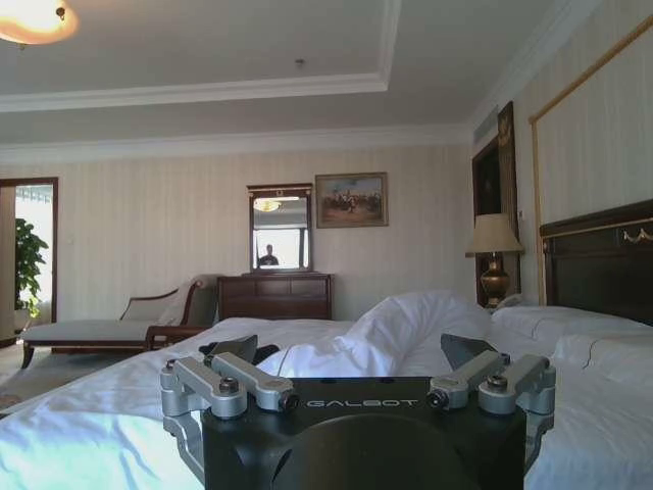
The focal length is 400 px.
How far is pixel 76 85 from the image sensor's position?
351.0 centimetres

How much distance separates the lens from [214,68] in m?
3.29

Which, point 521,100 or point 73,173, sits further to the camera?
point 73,173

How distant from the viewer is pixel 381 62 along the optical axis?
3.26m

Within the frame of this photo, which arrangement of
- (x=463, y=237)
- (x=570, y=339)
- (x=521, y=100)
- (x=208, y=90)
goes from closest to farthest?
(x=570, y=339) → (x=521, y=100) → (x=208, y=90) → (x=463, y=237)

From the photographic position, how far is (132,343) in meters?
3.83

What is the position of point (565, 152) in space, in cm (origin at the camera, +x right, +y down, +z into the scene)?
(144.5, -59.5, 243.3)

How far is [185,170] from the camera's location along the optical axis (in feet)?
15.11

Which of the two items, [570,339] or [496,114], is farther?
[496,114]

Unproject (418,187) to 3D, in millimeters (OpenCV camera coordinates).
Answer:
(993, -691, 4413)

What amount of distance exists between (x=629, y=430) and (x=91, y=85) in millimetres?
4235

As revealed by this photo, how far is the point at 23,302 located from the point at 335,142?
4.80 metres

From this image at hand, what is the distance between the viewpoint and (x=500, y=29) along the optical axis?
2667 millimetres

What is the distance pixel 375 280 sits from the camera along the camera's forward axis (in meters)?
4.41

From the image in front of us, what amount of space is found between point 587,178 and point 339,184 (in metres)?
2.63

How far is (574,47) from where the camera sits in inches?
91.00

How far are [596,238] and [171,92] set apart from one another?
3.49 metres

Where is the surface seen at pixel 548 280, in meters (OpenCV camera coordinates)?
(1.398, 0.190, 2.543)

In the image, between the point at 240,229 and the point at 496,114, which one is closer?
the point at 496,114

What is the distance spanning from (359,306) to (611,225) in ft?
9.10

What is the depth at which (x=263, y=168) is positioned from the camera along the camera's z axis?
4.55m

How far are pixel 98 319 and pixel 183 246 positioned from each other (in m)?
1.29

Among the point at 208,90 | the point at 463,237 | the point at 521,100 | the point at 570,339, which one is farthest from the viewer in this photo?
the point at 463,237
